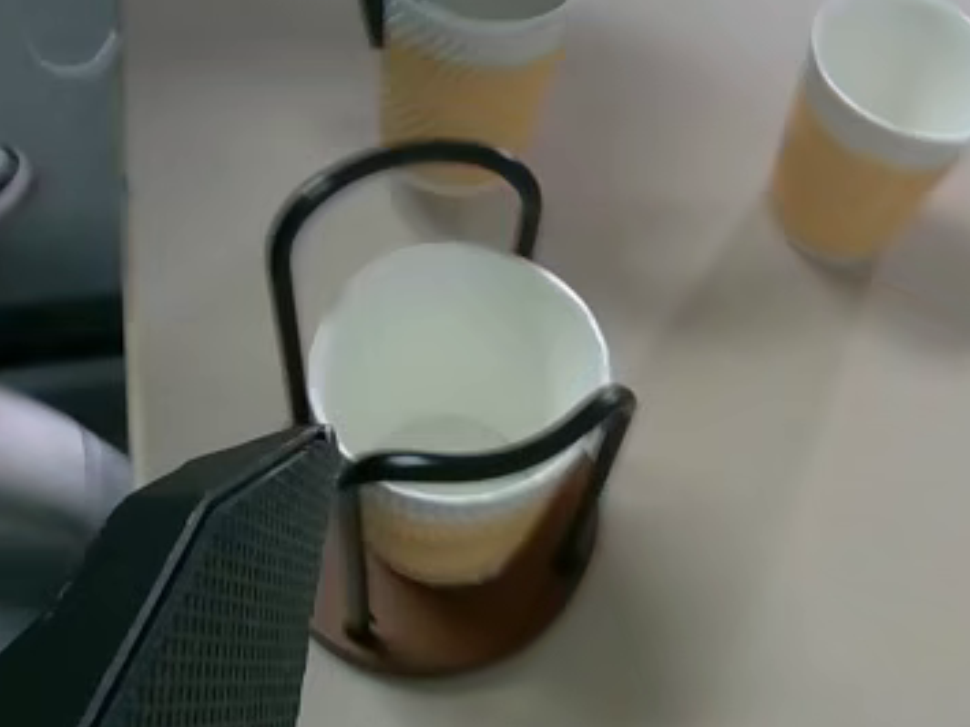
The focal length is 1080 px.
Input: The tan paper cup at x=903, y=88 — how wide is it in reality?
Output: Somewhere near 63 mm.
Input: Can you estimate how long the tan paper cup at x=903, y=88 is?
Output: It measures roughly 98 mm.
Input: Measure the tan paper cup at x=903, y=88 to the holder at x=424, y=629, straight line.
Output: It's about 259 mm.
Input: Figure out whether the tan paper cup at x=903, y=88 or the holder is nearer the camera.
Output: It's the holder.
